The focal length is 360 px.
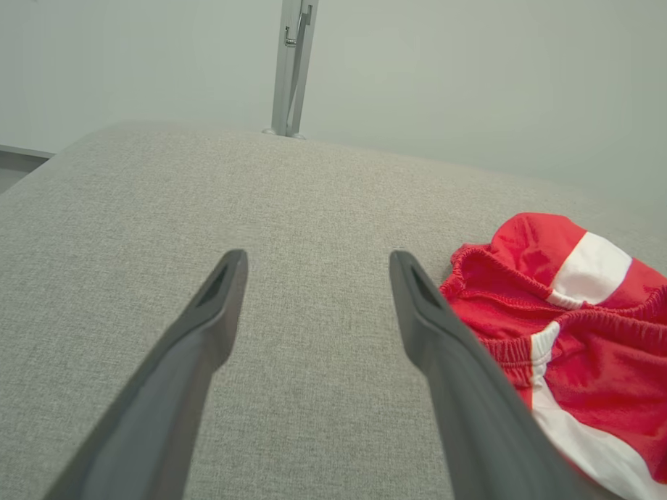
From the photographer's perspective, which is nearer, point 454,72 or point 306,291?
point 306,291

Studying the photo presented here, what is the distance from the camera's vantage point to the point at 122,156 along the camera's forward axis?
354 millimetres

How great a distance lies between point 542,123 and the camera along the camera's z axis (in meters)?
0.753

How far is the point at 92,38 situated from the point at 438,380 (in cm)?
88.6

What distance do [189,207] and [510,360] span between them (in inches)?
10.21

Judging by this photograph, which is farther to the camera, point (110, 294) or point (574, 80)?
point (574, 80)

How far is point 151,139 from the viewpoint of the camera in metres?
0.397

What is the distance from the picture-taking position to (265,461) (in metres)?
0.180

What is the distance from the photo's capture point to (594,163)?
80.3 cm

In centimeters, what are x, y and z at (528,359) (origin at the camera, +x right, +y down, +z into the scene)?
(10.8, 6.0, 20.2)

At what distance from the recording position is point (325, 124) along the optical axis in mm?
768

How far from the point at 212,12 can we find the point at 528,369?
744 millimetres

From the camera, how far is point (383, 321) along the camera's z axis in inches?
9.51

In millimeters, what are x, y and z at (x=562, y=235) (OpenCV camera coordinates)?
(174, -11, 276)

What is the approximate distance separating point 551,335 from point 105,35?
863 millimetres

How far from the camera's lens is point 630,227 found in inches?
16.72

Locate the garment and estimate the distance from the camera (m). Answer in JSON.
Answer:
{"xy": [611, 340], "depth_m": 0.216}

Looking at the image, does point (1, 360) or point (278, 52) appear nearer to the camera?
point (1, 360)
